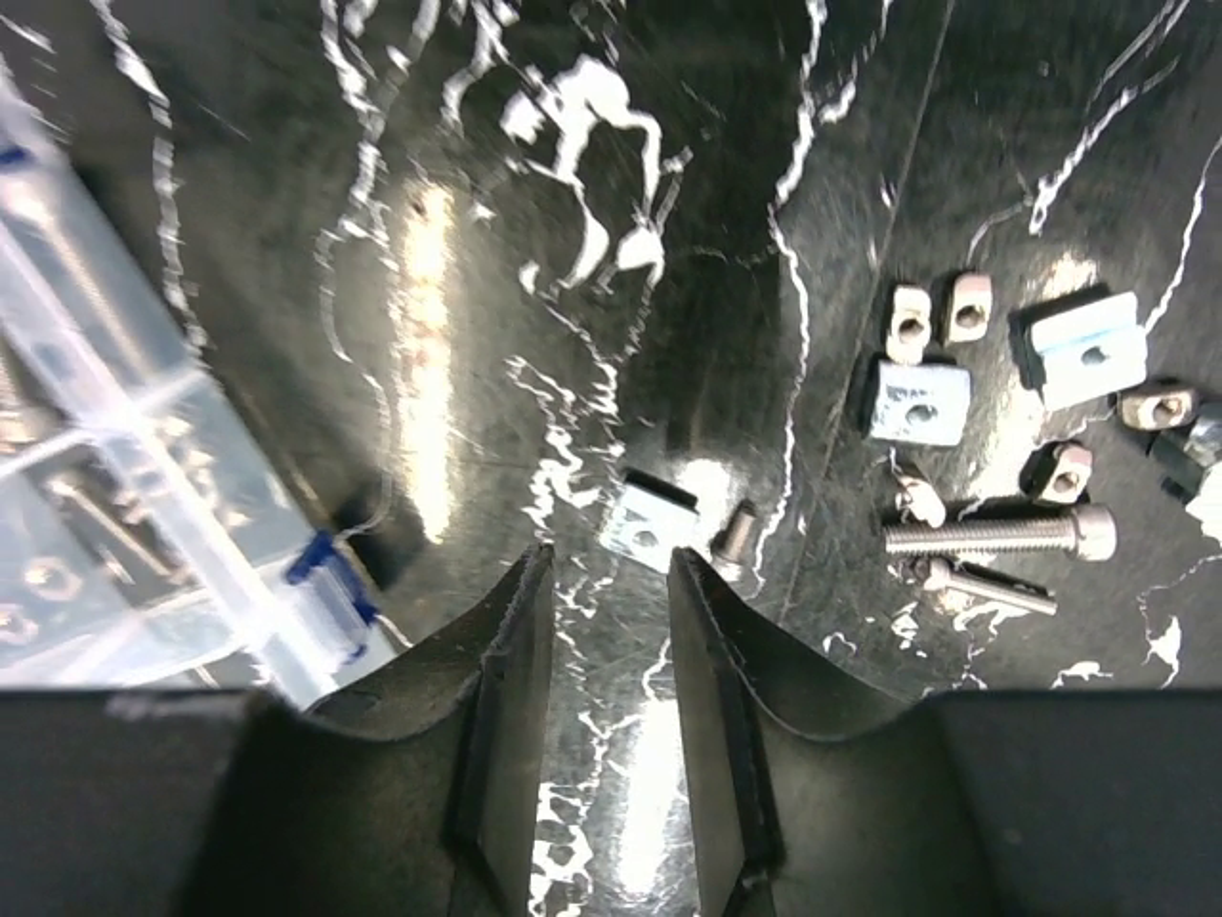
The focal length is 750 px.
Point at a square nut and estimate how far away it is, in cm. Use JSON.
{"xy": [923, 402], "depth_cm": 15.5}
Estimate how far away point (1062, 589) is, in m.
0.181
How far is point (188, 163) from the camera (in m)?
0.154
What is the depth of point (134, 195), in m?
0.158
